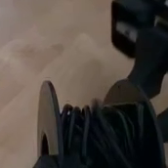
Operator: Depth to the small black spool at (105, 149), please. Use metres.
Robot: Its depth is about 0.116 metres.
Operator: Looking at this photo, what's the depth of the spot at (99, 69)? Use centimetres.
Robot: About 33.4 centimetres.
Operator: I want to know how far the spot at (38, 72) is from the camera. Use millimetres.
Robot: Somewhere near 281 millimetres.
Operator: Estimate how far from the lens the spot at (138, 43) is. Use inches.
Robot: Around 10.3 inches.
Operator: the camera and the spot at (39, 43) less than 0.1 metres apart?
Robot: no
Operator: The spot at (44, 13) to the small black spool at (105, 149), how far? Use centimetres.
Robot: Looks like 28.7 centimetres.
